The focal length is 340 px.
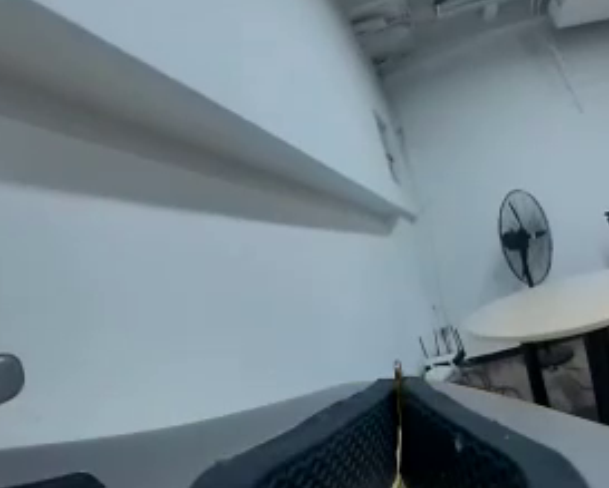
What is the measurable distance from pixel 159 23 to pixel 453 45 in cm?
323.2

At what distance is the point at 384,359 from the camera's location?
1523 mm

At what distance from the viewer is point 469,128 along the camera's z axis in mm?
2685

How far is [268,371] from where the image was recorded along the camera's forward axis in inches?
31.57

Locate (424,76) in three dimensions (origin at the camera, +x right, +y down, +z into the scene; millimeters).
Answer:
(1115, -1639, 2873)

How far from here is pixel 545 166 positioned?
2375 mm

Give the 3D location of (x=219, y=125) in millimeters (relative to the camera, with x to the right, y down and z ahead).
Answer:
(-180, -237, 676)

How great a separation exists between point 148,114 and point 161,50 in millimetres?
134

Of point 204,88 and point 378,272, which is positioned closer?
point 204,88

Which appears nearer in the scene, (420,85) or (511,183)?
(511,183)

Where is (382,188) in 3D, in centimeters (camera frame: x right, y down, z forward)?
(41.3, -30.0, 175.1)

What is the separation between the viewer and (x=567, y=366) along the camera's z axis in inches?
75.93

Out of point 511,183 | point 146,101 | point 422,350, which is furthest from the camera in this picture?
point 511,183

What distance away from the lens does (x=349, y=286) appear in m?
1.392

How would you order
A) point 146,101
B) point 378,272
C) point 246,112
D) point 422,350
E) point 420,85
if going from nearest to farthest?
point 146,101 < point 246,112 < point 378,272 < point 422,350 < point 420,85

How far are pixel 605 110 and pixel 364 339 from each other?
2.977m

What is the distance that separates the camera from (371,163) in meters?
1.660

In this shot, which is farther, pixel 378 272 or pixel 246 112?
pixel 378 272

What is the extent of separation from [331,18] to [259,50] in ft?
4.117

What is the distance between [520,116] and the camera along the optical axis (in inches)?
97.06

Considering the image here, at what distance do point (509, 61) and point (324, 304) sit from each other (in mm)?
2969

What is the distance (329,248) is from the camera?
51.66 inches

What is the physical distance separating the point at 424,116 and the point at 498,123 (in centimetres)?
70.0
